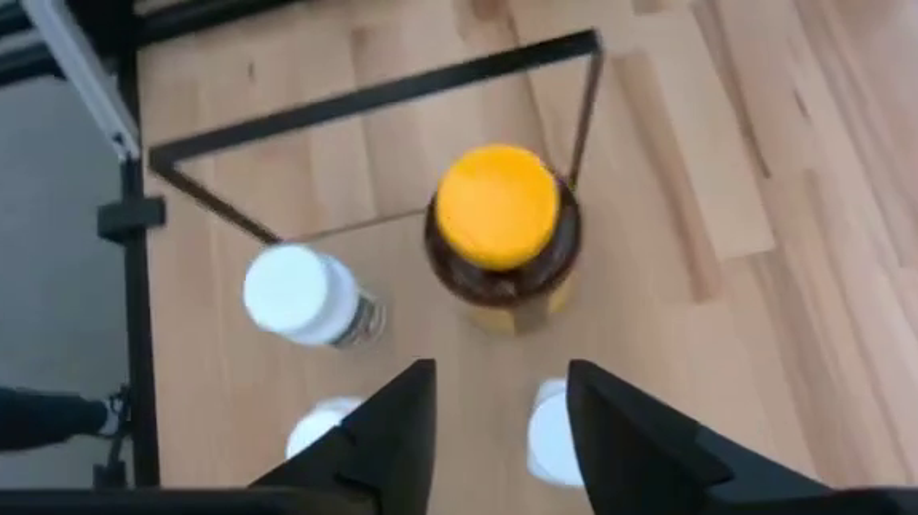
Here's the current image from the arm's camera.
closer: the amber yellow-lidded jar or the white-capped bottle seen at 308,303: The amber yellow-lidded jar.
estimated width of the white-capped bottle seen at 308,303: 5 centimetres.
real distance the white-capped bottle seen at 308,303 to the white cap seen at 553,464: 14 centimetres.
